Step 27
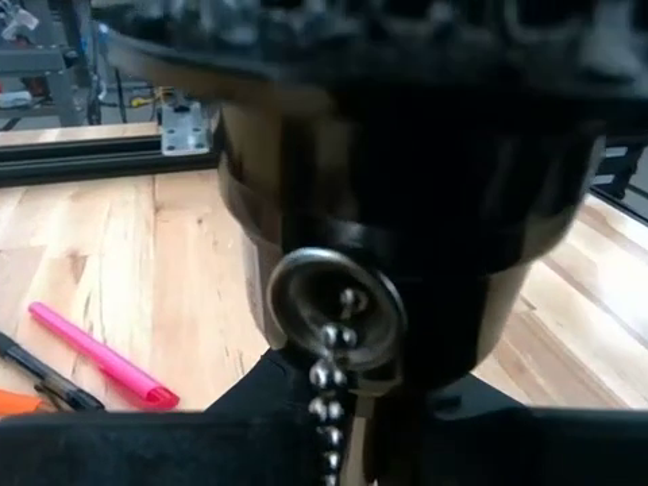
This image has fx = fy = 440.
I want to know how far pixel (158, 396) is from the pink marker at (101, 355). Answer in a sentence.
The distance separating pixel (158, 396) and the pink marker at (101, 355) is roughly 1.9 inches.

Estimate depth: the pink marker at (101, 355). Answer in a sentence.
The z-distance from the camera to the pink marker at (101, 355) is 9.7 inches.

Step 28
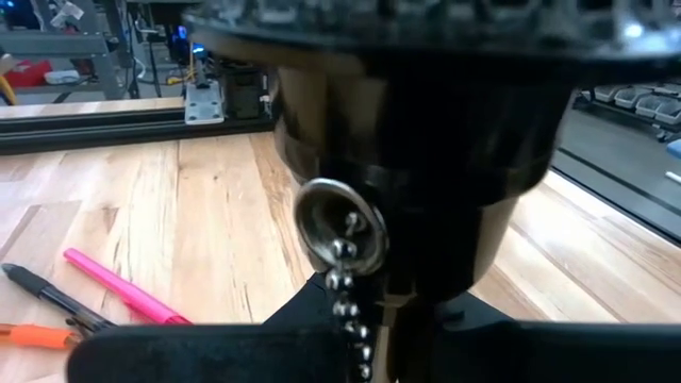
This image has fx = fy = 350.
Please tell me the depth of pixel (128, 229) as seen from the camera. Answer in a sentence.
The distance between the lens and pixel (128, 229) is 11.9 inches.

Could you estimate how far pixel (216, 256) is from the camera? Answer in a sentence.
The camera's distance to pixel (216, 256) comes out to 11.1 inches.

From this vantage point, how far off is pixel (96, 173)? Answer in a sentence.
From the lens, pixel (96, 173) is about 14.7 inches away.

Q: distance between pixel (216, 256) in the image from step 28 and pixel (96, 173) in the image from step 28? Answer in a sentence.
From pixel (216, 256) in the image from step 28 to pixel (96, 173) in the image from step 28 it is 8.0 inches.

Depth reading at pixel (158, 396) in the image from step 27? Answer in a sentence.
Relative to the camera, pixel (158, 396) in the image from step 27 sits at a depth of 9.0 inches.

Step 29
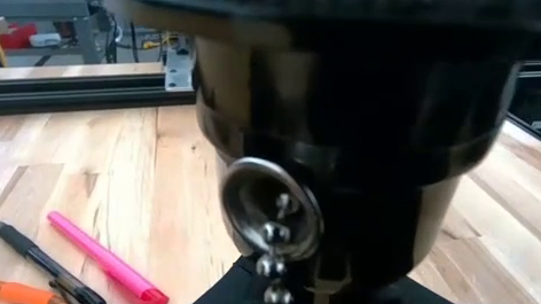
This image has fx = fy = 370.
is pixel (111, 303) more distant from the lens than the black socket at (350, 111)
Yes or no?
Yes.

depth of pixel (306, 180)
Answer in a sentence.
Pixel (306, 180) has a depth from the camera of 2.4 inches.

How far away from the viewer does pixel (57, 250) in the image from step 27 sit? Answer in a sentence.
The depth of pixel (57, 250) in the image from step 27 is 13.5 inches.

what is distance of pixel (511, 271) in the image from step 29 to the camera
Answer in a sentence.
The estimated depth of pixel (511, 271) in the image from step 29 from the camera is 10.3 inches.

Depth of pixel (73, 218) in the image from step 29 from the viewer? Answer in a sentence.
The depth at pixel (73, 218) in the image from step 29 is 11.7 inches.

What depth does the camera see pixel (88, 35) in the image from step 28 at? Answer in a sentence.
Pixel (88, 35) in the image from step 28 appears at a camera distance of 60.9 inches.

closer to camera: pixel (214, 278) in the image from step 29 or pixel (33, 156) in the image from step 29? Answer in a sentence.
Of pixel (214, 278) in the image from step 29 and pixel (33, 156) in the image from step 29, the camera is closer to pixel (214, 278) in the image from step 29.

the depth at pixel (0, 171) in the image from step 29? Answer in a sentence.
The estimated depth of pixel (0, 171) in the image from step 29 from the camera is 13.7 inches.

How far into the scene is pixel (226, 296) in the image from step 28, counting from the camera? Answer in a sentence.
Pixel (226, 296) in the image from step 28 is at a depth of 9.8 inches.

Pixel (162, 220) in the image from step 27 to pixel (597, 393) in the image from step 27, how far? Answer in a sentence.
Going straight from pixel (162, 220) in the image from step 27 to pixel (597, 393) in the image from step 27 covers 13.6 inches.

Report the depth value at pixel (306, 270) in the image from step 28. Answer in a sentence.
The photo places pixel (306, 270) in the image from step 28 at a depth of 10.7 inches.

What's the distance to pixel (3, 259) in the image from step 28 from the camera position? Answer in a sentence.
The depth at pixel (3, 259) in the image from step 28 is 10.5 inches.

